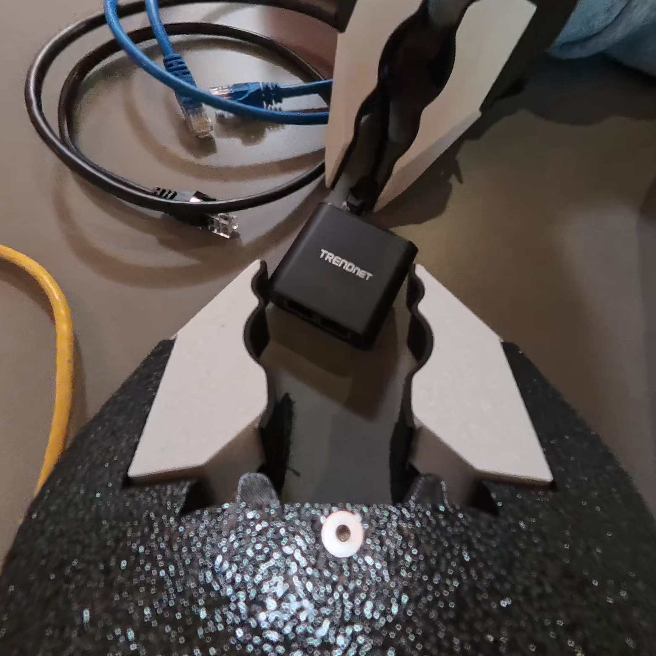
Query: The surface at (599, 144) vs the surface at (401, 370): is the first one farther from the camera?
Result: Yes.
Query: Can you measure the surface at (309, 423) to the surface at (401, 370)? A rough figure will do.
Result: ~2 inches.
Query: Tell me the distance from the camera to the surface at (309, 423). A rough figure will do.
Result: ~6 inches.
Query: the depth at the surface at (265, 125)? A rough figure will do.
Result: ~7 inches.
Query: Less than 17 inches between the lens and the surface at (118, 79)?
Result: Yes.
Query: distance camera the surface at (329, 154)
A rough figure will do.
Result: ~6 inches.
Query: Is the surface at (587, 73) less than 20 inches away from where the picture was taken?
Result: Yes.
